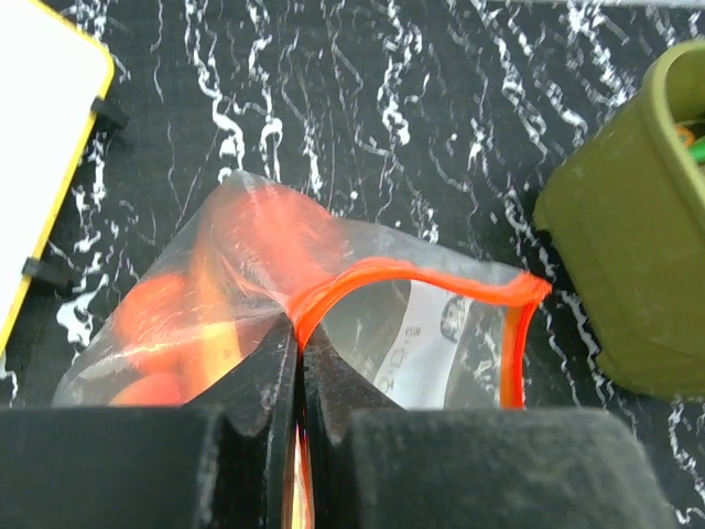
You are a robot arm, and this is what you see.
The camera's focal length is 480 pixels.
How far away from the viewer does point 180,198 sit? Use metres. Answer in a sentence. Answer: From where the picture was taken, point 180,198 is about 0.399 metres away.
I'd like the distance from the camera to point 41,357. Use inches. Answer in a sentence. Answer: Point 41,357 lies at roughly 12.9 inches from the camera.
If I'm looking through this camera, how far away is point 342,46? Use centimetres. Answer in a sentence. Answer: The camera is separated from point 342,46 by 50.7 centimetres.
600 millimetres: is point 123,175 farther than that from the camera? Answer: no
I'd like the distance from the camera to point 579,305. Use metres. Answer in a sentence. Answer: The depth of point 579,305 is 0.478 metres.
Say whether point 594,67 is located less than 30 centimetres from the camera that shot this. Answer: no
